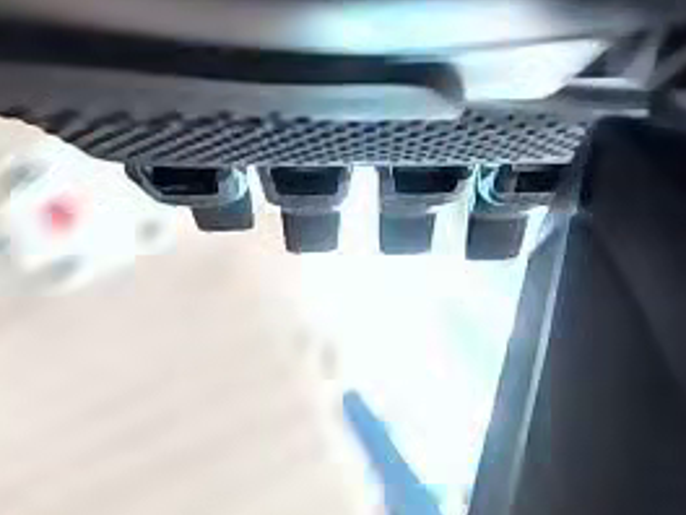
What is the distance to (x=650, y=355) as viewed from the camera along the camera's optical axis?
50 millimetres

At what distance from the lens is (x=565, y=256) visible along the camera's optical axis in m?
0.06

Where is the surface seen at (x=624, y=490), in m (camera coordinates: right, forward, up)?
(0.019, 0.051, -0.016)

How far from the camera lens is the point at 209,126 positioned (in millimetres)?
70

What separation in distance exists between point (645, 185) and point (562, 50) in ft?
0.04

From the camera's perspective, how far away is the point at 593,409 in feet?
0.18

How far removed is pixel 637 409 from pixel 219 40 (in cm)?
3.7

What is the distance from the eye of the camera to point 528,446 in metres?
0.06

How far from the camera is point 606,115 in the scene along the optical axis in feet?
0.20

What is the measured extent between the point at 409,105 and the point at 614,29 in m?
0.02

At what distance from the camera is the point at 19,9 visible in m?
0.05

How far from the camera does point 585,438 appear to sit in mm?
54

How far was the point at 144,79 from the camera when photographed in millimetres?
56

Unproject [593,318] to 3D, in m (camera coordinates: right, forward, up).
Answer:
(0.018, 0.055, -0.005)

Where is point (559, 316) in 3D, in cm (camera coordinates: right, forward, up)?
(1.7, 6.0, -0.5)
